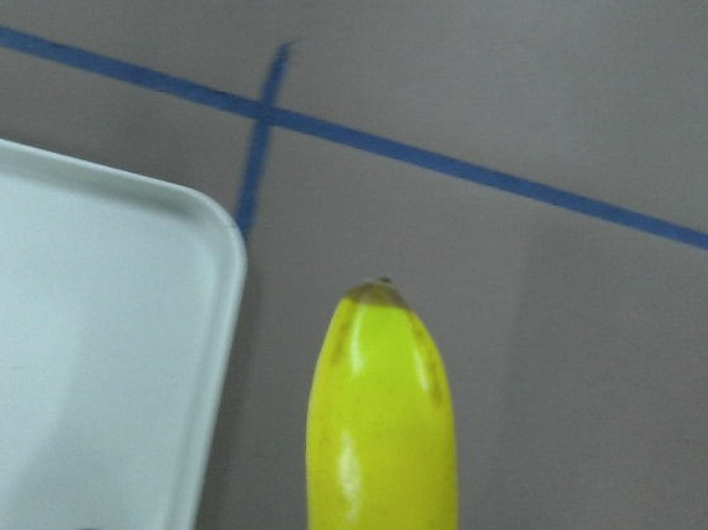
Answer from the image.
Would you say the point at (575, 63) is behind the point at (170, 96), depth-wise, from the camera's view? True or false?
true
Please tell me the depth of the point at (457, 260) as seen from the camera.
That's 31.1 centimetres.
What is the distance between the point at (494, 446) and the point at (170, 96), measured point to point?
Roughly 23.8 centimetres in a straight line.
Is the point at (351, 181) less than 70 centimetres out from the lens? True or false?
true
